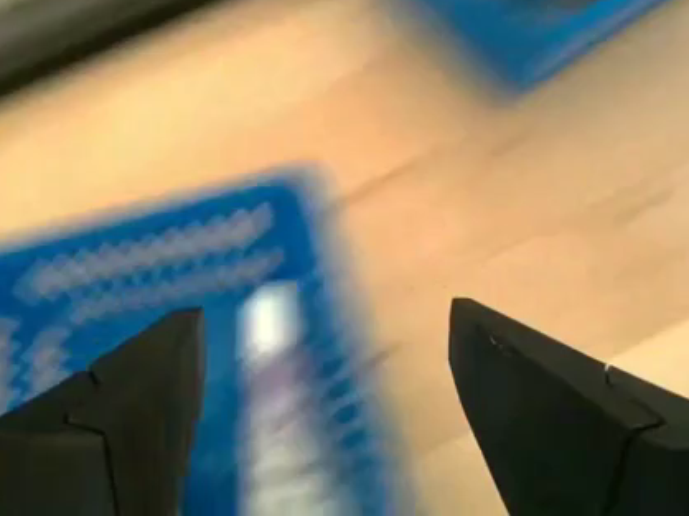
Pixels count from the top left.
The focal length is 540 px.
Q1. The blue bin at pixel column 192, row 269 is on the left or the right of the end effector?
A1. For the blue bin at pixel column 192, row 269, it's left.

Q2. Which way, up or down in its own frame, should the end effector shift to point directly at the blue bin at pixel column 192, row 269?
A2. Move the gripper down.

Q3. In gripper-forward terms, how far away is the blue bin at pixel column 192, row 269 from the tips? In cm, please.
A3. Close to 8.1 cm.

